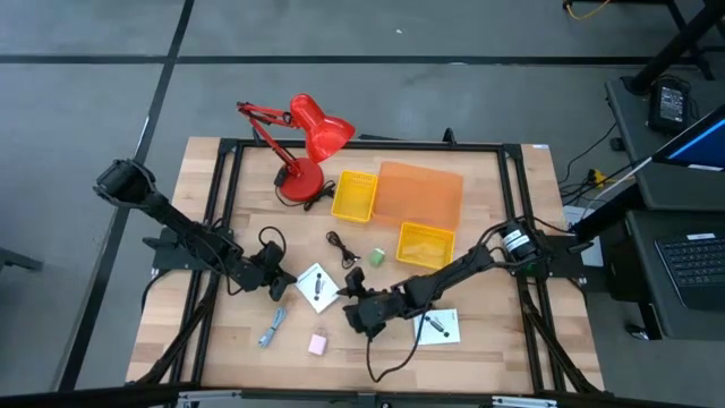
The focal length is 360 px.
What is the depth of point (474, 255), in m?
0.706
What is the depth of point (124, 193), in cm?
72.1
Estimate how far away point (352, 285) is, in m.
0.882
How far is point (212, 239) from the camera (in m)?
0.837
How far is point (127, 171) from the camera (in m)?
0.716
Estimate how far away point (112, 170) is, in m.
0.712
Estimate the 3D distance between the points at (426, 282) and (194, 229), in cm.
52.6
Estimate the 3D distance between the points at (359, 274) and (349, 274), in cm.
2.6
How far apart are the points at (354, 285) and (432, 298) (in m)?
0.200
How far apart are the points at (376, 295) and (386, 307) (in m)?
0.119
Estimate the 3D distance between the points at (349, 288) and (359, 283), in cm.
2.8
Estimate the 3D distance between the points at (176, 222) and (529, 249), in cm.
71.8
